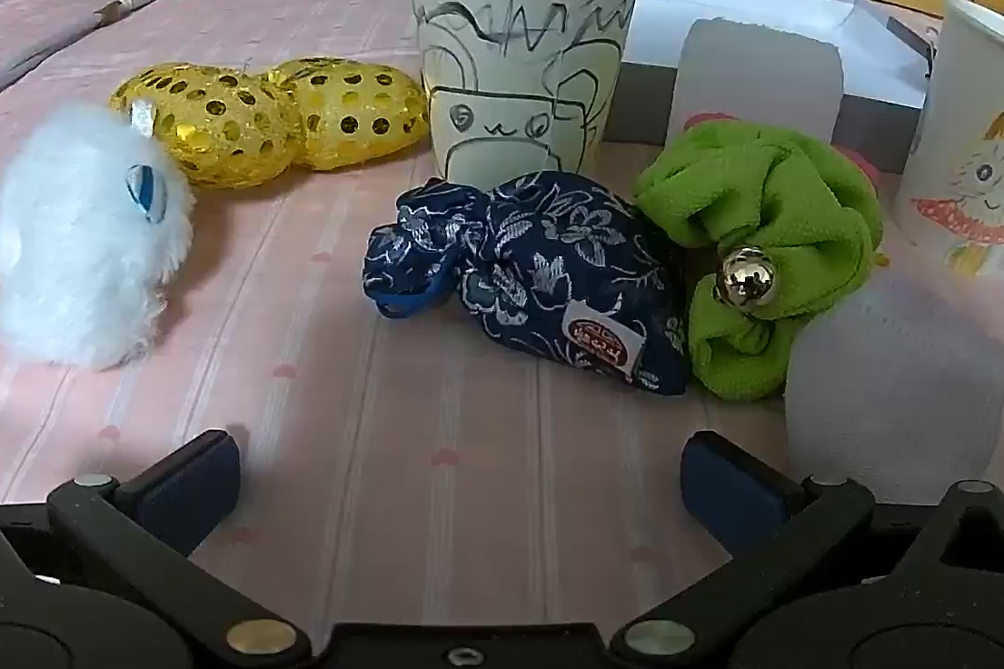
Grasp planning: width of the navy floral cloth bag located at 542,271?
1. 12.0 centimeters
2. 5.1 centimeters
3. 18.3 centimeters
4. 7.9 centimeters
Answer: 2.
What's the distance to the white fluffy plush located at 82,239 from the camera position?
1. 7.4 centimeters
2. 31.4 centimeters
3. 3.6 centimeters
4. 15.2 centimeters
Answer: 4.
What is the longest dimension of the navy floral cloth bag located at 542,271?
1. 7.8 centimeters
2. 12.5 centimeters
Answer: 1.
Camera-to-navy floral cloth bag located at 542,271 range?
1. 16.3 centimeters
2. 7.5 centimeters
Answer: 1.
Find the depth of the lime-green scrunchie located at 769,249.
1. 8.7 centimeters
2. 14.2 centimeters
Answer: 2.
